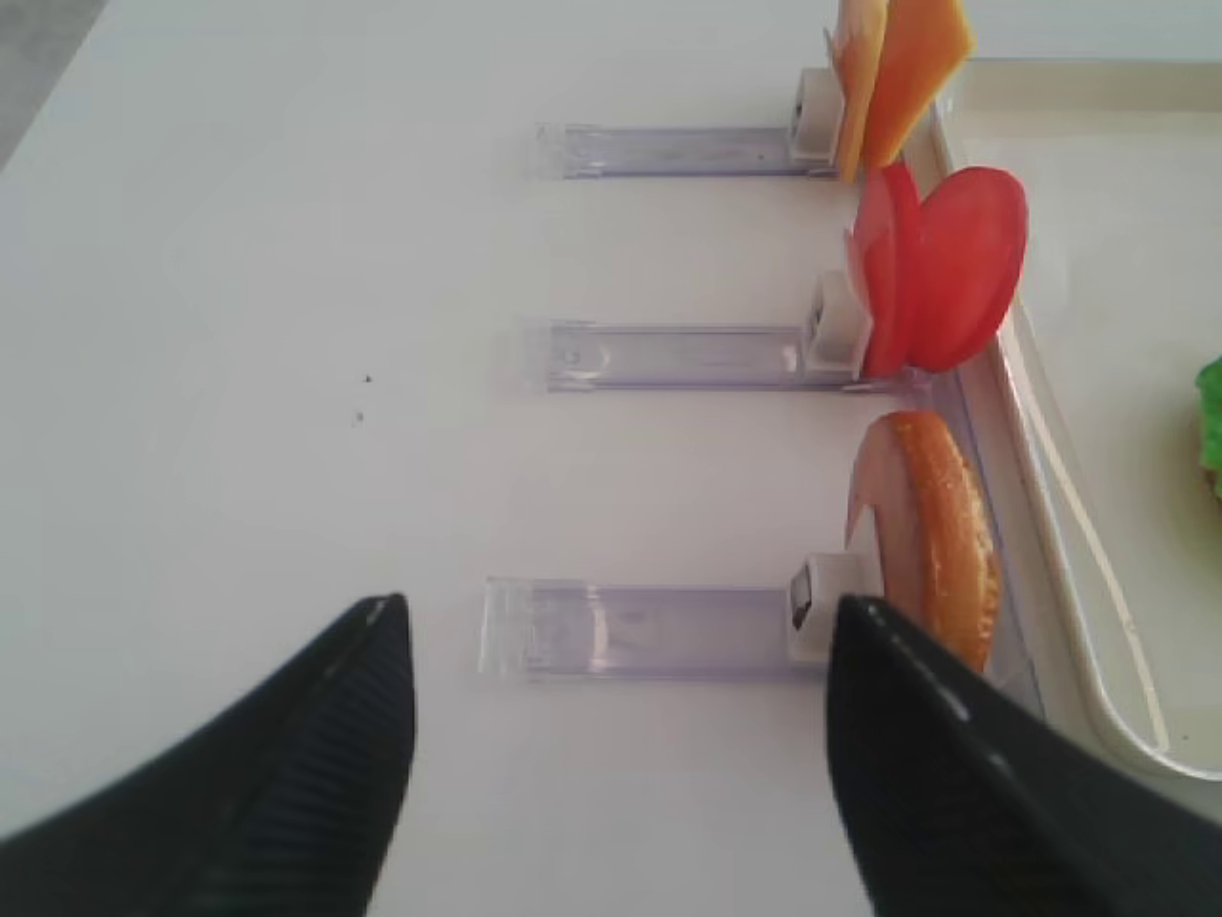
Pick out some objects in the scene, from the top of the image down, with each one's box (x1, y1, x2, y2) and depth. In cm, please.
orange toy cheese slice: [861, 0, 974, 168], 40.7 cm
beige tray: [934, 61, 1222, 781], 41.3 cm
clear plastic rail: [537, 124, 836, 180], 48.7 cm
red toy tomato slice: [852, 162, 920, 378], 34.2 cm
red toy tomato slice: [907, 166, 1027, 373], 34.6 cm
clear plastic rail: [527, 321, 926, 394], 40.6 cm
brown toy bun: [846, 411, 1001, 671], 24.1 cm
clear plastic rail: [481, 579, 808, 680], 33.2 cm

